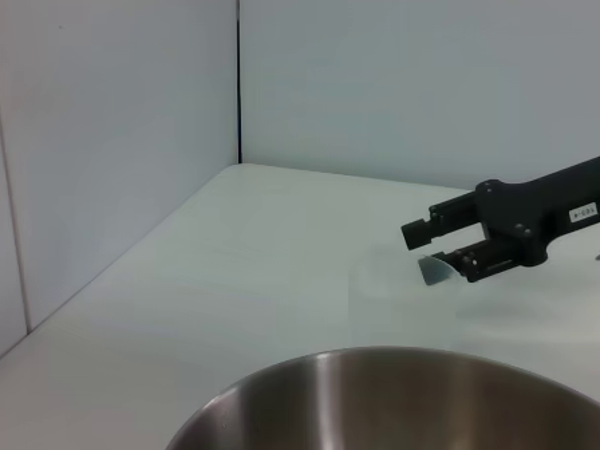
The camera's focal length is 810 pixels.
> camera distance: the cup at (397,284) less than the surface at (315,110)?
yes
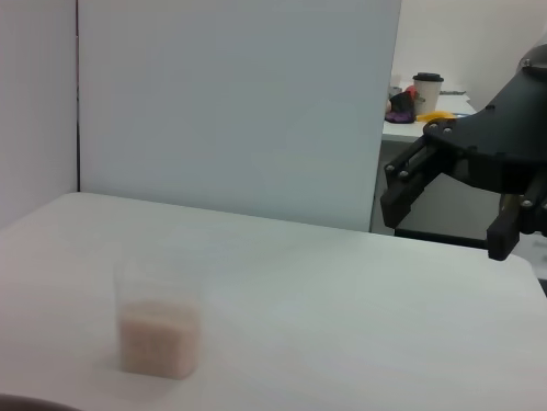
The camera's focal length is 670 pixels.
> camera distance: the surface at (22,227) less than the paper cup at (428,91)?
yes
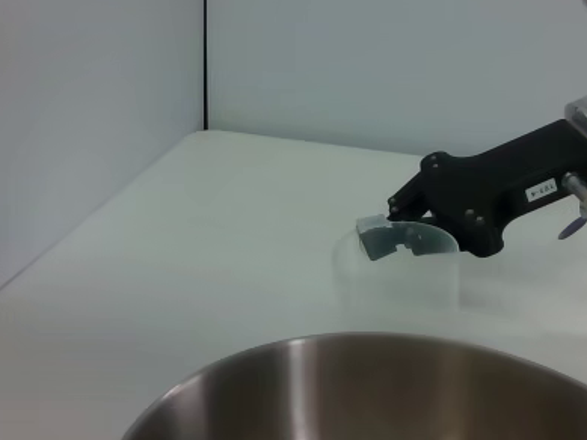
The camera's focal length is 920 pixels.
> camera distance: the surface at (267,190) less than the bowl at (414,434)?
no
